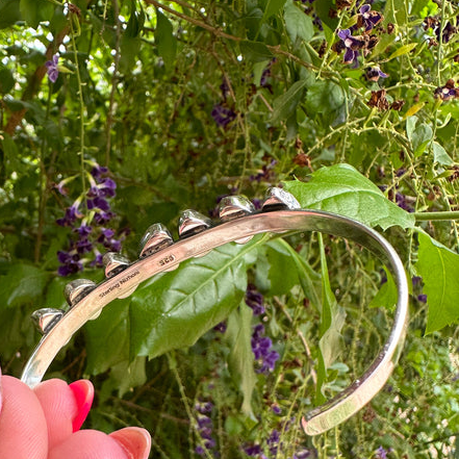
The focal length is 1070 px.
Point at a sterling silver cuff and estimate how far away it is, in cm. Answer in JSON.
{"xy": [196, 247], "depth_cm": 19.3}
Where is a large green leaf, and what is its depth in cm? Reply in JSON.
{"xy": [172, 307], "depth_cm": 23.5}
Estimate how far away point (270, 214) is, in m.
0.185
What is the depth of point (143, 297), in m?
0.233
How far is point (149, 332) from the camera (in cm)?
23.1
